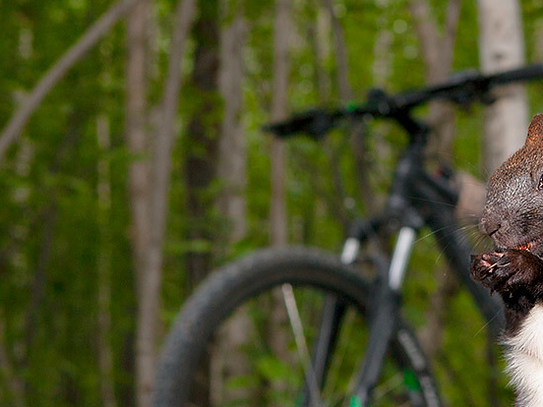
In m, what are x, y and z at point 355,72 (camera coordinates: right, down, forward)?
(0.84, -1.32, 9.45)

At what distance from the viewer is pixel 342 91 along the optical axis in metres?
3.32

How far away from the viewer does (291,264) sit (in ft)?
7.12

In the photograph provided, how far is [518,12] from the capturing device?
221 centimetres

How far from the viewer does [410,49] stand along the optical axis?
10.6m

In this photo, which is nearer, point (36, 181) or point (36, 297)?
point (36, 181)

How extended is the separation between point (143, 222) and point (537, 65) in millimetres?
2699

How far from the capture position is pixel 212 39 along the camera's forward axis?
479cm

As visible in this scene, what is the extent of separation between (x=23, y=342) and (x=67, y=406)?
4.49ft

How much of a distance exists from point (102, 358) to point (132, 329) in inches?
38.5

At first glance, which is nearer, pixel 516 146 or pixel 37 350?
pixel 516 146

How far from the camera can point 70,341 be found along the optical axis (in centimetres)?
983

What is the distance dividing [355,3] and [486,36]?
8.56 feet

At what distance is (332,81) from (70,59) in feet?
22.5

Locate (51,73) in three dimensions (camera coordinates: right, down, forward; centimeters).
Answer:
(-54, -32, 236)

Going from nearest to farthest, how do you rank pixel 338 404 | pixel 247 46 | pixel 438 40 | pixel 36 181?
pixel 338 404, pixel 438 40, pixel 36 181, pixel 247 46

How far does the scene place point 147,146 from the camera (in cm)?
497

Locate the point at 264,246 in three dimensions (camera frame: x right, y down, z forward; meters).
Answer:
(-0.04, 0.24, 5.47)

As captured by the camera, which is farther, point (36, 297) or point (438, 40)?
point (36, 297)

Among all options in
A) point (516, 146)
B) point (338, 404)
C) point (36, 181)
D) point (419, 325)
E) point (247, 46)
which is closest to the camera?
point (516, 146)

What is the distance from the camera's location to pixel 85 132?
818 cm

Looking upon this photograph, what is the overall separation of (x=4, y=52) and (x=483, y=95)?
4.91 meters

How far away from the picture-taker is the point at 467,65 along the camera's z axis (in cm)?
788
